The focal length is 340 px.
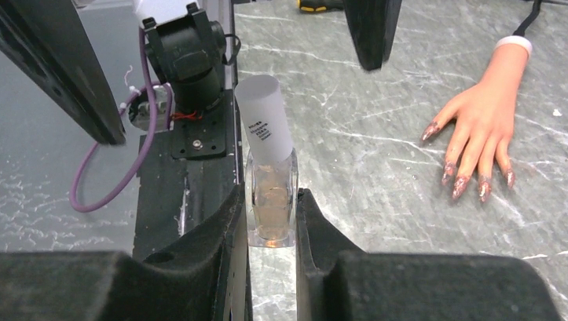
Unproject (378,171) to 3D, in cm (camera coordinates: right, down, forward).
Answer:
(11.7, 1.3, 42.2)

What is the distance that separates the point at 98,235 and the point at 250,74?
298 millimetres

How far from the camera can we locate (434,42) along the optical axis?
540 millimetres

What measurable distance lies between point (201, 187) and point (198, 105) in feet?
0.37

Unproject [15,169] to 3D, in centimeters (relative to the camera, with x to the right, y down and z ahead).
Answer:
(-35.0, 1.1, 44.4)

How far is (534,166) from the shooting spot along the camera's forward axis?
416 mm

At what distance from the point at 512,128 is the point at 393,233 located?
0.21 metres

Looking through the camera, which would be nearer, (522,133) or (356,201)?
(356,201)

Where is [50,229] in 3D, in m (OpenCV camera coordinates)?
(-0.271, 0.080, 0.398)

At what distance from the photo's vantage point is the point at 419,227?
1.255 feet

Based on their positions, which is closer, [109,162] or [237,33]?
[109,162]

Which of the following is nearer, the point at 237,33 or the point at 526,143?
the point at 526,143

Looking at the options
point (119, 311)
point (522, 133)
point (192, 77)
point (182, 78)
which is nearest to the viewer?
point (119, 311)

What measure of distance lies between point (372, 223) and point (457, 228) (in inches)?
3.72

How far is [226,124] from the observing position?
46.3cm

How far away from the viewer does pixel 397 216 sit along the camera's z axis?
15.37 inches

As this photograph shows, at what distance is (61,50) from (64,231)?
38.8 centimetres

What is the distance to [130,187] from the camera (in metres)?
0.42

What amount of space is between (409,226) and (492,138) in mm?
155

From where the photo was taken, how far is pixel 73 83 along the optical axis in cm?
8.4

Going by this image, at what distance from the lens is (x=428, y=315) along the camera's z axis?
3.0cm

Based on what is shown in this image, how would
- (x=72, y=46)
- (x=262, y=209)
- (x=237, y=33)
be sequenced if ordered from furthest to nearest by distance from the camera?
(x=237, y=33), (x=262, y=209), (x=72, y=46)

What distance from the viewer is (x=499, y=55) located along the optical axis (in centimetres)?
47.0
